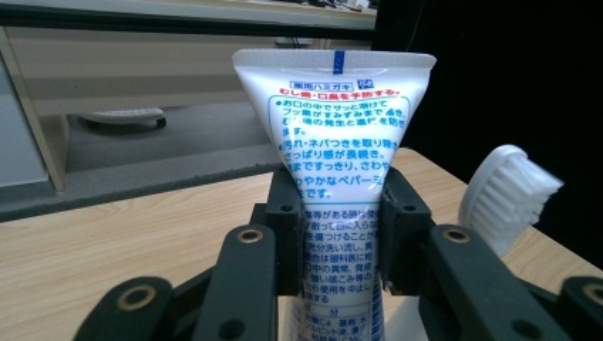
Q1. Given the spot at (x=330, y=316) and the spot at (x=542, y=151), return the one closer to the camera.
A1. the spot at (x=330, y=316)

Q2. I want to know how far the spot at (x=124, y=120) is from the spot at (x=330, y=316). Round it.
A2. roughly 175 centimetres

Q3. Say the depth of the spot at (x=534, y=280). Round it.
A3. roughly 35 centimetres

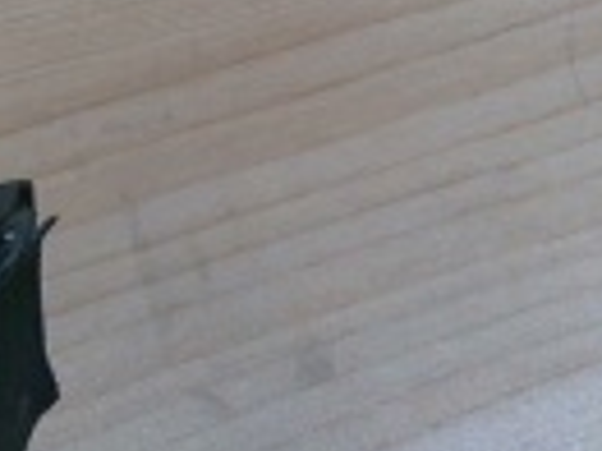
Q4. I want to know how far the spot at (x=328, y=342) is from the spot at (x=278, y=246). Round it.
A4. roughly 2 centimetres

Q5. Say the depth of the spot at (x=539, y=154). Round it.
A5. roughly 17 centimetres

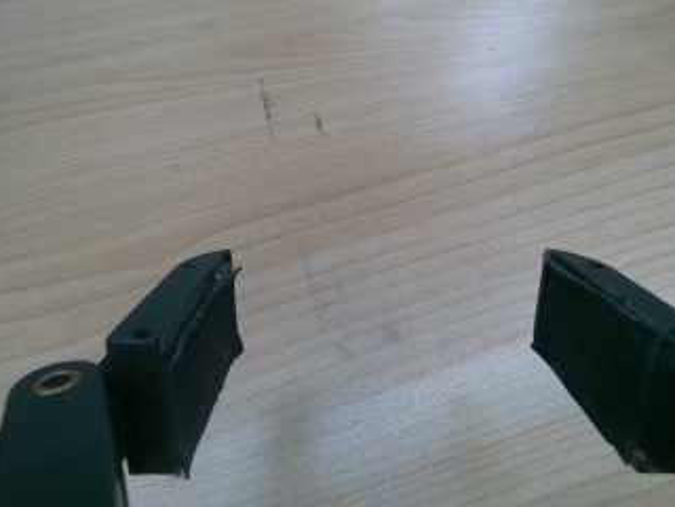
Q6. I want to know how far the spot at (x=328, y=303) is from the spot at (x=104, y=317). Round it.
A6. roughly 8 centimetres

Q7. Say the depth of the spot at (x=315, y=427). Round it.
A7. roughly 14 centimetres

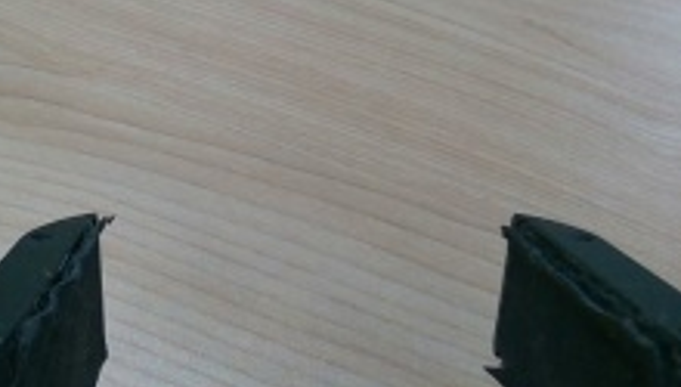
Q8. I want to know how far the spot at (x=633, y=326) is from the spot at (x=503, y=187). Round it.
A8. roughly 13 centimetres

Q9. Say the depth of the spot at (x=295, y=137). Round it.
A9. roughly 20 centimetres

